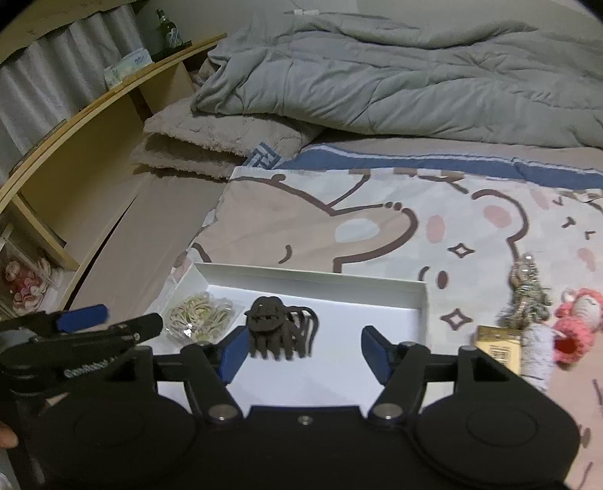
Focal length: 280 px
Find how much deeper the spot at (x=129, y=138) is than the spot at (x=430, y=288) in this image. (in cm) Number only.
50.2
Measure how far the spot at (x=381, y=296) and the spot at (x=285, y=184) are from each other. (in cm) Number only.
27.7
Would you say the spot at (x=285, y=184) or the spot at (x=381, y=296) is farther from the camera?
spot at (x=285, y=184)
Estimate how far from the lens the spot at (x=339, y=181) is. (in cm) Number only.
46.7
